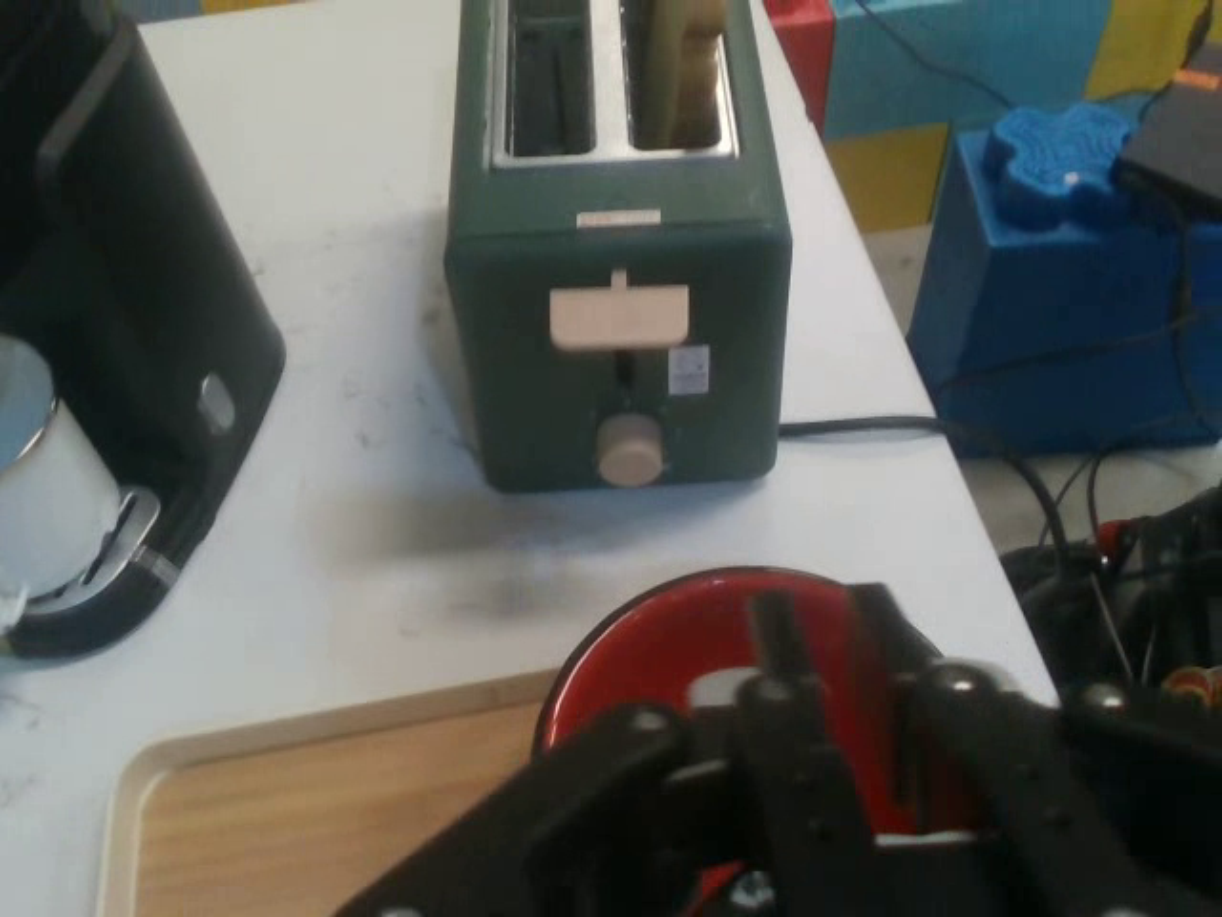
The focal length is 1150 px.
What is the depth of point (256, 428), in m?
0.561
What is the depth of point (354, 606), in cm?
50.1
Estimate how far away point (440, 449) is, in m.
0.553
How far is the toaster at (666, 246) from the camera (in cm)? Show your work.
Physical span ~ 12.4 cm
Endpoints: (445, 246), (791, 246)
Apparent span = 791 - 445 = 346 px
Distance = focal length * physical span / apparent span = 1150 * 12.4 / 346 = 41.2 cm
